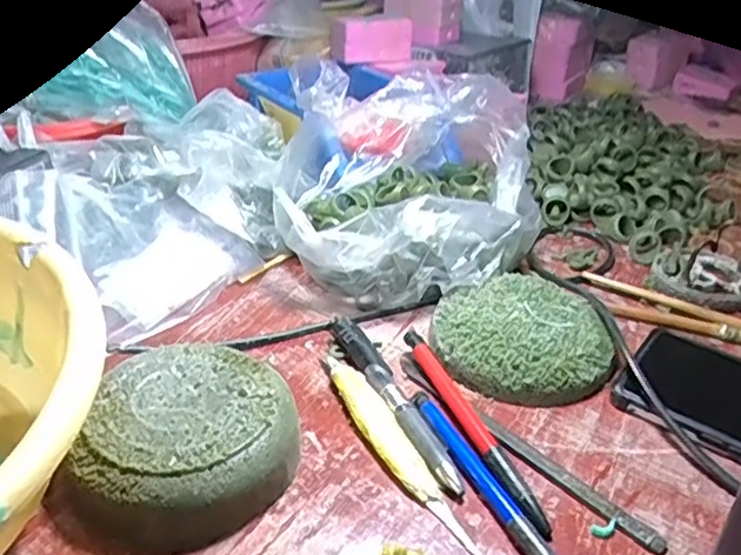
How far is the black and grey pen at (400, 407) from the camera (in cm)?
37.6
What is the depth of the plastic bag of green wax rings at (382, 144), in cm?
50.7
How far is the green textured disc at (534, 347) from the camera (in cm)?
42.1
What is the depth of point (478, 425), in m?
0.35
